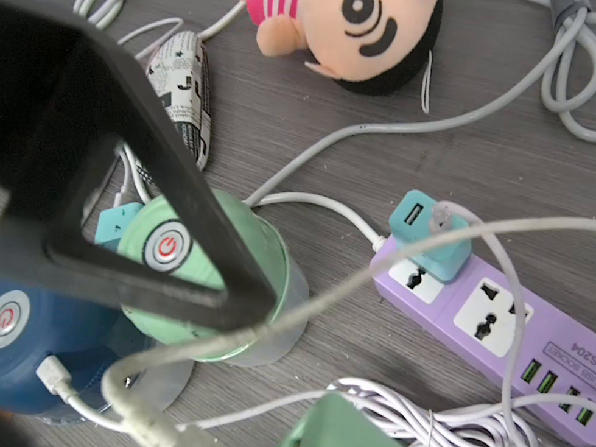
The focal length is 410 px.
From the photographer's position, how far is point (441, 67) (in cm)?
34.6

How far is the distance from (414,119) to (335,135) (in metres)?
0.067

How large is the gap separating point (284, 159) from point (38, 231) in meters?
0.258

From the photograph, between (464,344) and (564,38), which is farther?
(564,38)

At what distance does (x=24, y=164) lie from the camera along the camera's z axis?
0.119 m

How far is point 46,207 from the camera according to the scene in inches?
4.73

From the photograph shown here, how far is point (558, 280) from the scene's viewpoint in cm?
23.9

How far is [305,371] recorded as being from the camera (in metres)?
0.279

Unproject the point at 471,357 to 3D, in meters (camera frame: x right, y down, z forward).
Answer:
(0.103, 0.074, 0.223)

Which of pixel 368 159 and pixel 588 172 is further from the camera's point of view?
pixel 368 159

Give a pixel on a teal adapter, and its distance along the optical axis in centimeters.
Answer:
(420, 231), 21.1 centimeters

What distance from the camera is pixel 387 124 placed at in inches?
12.99

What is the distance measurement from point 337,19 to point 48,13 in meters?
0.230

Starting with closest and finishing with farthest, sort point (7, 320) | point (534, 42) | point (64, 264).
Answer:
point (64, 264) → point (7, 320) → point (534, 42)

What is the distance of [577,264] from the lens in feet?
0.783

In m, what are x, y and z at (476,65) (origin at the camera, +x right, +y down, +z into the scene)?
(0.150, -0.121, 0.333)

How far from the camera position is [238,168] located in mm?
382

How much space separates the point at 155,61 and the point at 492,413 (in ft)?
1.272
